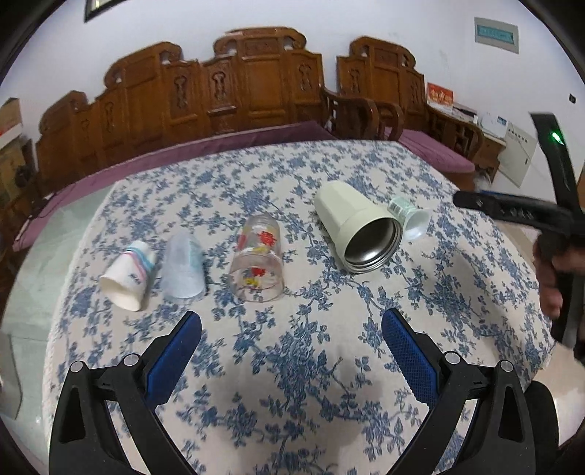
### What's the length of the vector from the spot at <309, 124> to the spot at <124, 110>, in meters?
Looks like 1.128 m.

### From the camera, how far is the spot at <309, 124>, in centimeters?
That's 114.9 cm.

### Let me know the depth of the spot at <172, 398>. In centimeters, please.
The camera is 17.9 cm from the spot at <172, 398>.

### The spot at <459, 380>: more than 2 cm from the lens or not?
yep

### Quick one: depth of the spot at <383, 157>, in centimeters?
It's roughly 59.2 cm from the lens.

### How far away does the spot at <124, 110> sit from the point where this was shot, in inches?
Around 33.6 in.

